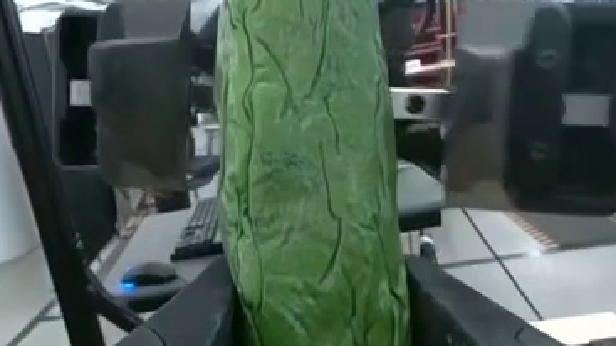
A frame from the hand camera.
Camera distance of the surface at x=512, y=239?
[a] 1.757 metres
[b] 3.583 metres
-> b
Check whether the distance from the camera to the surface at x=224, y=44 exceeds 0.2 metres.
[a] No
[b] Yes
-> a
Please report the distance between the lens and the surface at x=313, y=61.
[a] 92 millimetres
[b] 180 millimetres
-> a
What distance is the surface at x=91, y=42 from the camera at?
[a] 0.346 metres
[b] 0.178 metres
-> b
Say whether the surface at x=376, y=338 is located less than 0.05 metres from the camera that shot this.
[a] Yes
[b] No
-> b
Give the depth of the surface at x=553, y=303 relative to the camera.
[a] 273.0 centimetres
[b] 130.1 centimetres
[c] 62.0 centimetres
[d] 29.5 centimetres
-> a
